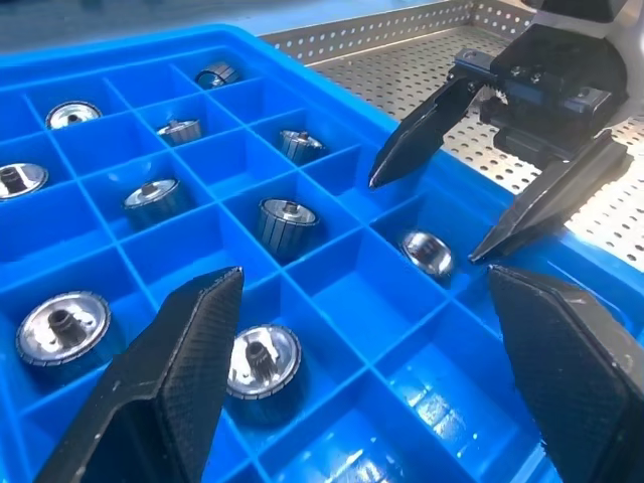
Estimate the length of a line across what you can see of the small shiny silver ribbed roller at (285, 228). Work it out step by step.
True size ≈ 3.0 cm
Opposite edges: (259, 214), (306, 240)
Size in pixels = √((306 - 259)² + (240 - 214)²) = 54 px
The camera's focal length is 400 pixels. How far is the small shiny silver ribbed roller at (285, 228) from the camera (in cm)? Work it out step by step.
Depth = focal length × true size / size in pixels = 400 × 3.0 / 54 = 22.2 cm
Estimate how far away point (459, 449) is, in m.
0.171
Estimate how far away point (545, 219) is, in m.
0.163
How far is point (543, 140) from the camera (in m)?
0.186
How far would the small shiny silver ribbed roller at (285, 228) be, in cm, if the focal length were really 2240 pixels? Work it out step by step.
Depth = focal length × true size / size in pixels = 2240 × 3.0 / 54 = 124.4 cm
